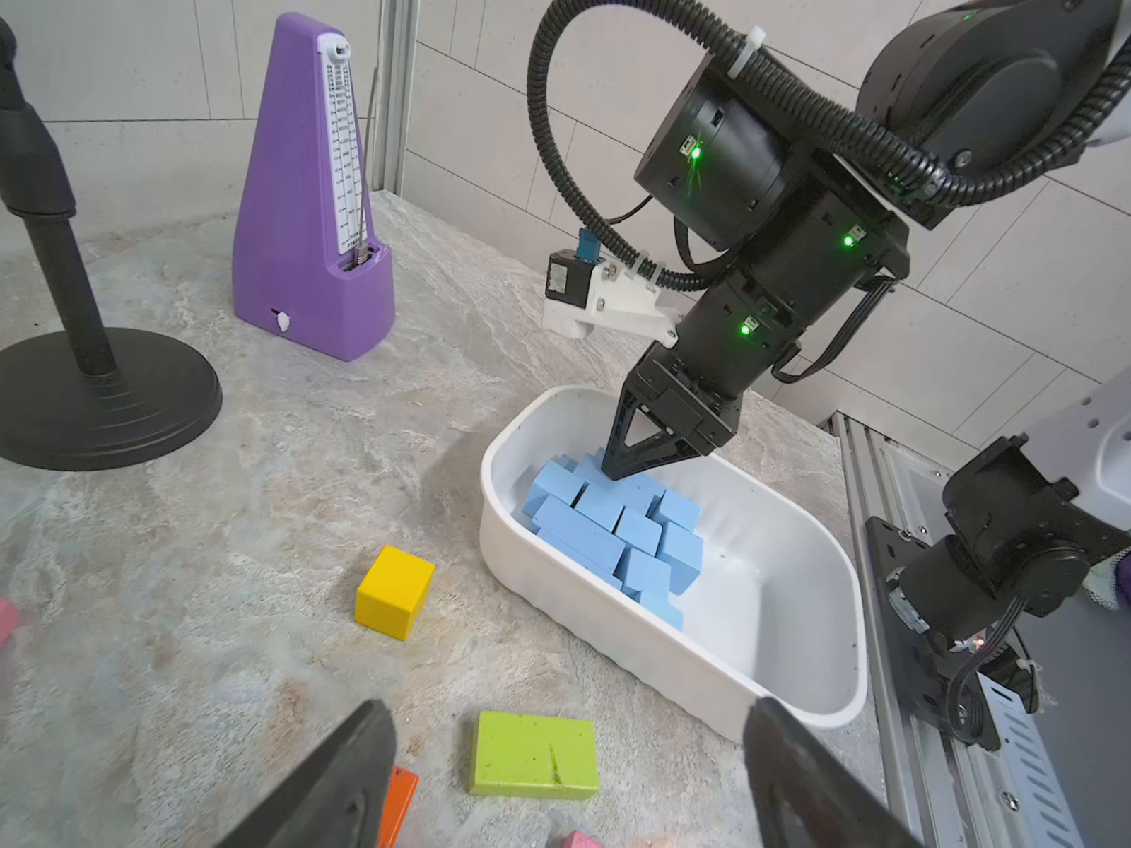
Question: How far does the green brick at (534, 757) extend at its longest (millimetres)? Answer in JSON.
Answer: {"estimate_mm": 60}

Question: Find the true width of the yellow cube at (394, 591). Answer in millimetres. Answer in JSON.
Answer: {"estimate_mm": 32}

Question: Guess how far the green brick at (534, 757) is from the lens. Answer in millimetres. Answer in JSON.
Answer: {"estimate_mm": 219}

